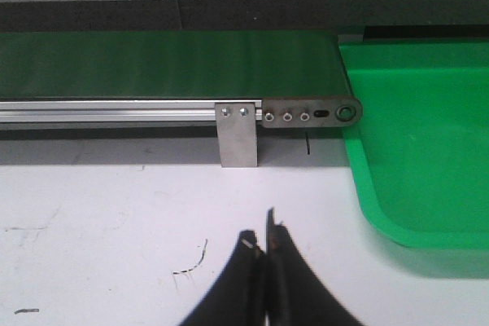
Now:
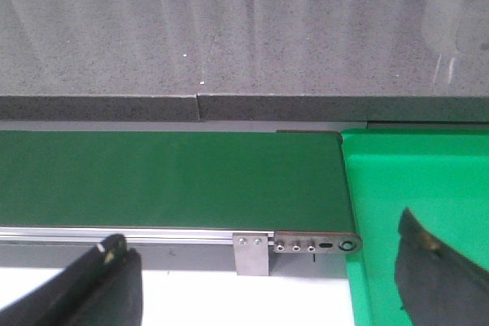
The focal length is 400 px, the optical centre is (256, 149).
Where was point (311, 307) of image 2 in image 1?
[305, 191]
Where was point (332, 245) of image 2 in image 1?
[328, 114]
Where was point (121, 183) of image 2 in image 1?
[90, 67]
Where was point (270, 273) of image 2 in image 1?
[259, 163]
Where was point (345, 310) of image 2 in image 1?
[344, 192]
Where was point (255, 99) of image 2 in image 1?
[241, 0]
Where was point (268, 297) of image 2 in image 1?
[257, 184]
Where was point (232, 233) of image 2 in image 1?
[214, 102]
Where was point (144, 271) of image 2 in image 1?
[115, 166]
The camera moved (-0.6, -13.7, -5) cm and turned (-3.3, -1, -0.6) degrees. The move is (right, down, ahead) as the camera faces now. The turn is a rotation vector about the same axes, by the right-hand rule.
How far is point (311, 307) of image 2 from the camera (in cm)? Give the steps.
Same point in image 1: (305, 191)
Lens distortion: small
With the camera's turn undone = (305, 191) rotated by (3.3, 1, 0.6) degrees = (312, 168)
Shift in y = 168 − 307 = -139 px
Pixels from centre = 168 − 149 = 19 px
Depth = (focal length × move down − pixels from centre × move ahead) ÷ shift = (400 × (-13.7) − 19 × (-5)) ÷ (-139) = (-5480 − (-95)) ÷ (-139) = -5385 ÷ (-139) = 38.7 cm
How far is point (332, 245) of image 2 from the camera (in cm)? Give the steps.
Same point in image 1: (328, 114)
Lens distortion: small
With the camera's turn undone = (328, 114) rotated by (3.3, 1, 0.6) degrees = (336, 91)
Shift in y = 91 − 245 = -154 px
Pixels from centre = 91 − 149 = -58 px
Depth = (focal length × move down − pixels from centre × move ahead) ÷ shift = (400 × (-13.7) − (-58) × (-5)) ÷ (-154) = (-5480 − 290) ÷ (-154) = -5770 ÷ (-154) = 37.5 cm
